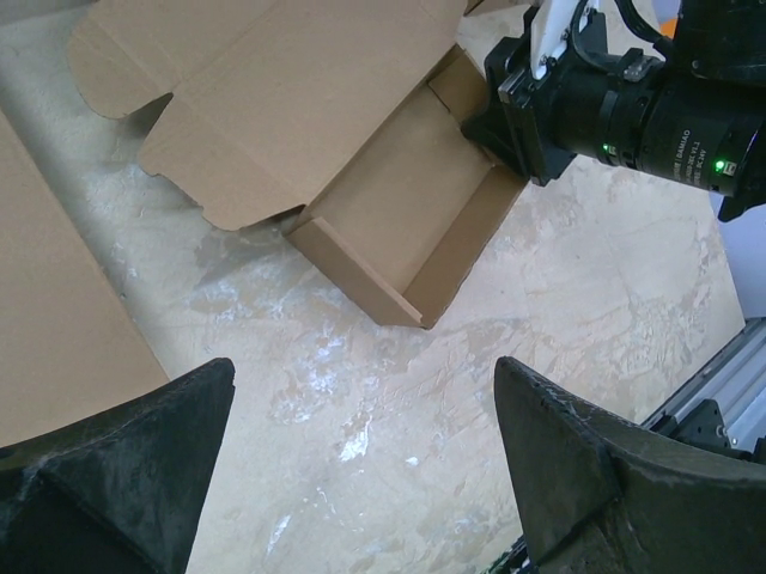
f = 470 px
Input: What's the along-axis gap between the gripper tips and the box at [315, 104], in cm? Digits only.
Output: 18.4
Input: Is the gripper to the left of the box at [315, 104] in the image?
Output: No.
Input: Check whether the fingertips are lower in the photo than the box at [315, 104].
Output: Yes.
